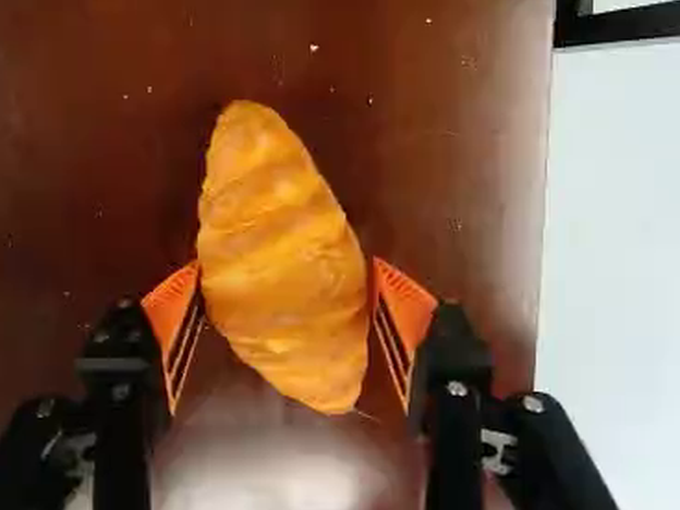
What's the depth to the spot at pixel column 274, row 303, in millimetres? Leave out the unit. 167
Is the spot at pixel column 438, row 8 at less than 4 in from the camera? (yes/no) no
